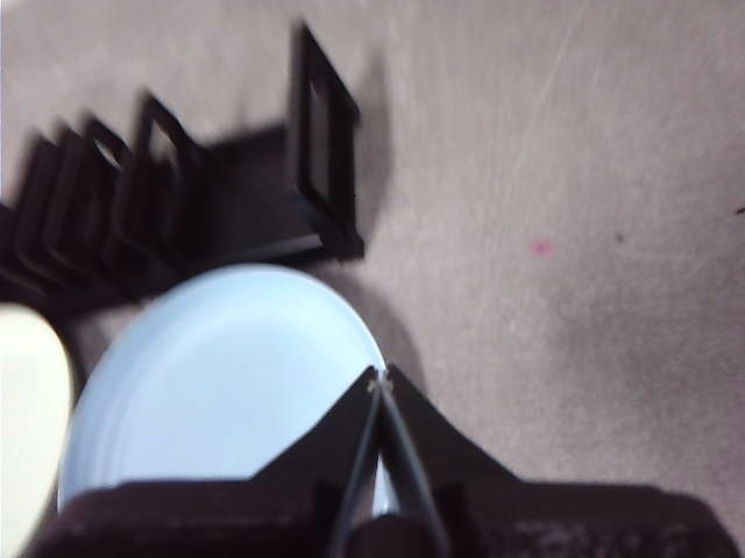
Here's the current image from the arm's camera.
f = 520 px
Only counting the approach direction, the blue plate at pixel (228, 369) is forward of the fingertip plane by 0.157 m.
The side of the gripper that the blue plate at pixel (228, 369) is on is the left.
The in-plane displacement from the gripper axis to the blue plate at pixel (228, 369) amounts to 0.091 m to the left and 0.092 m down.
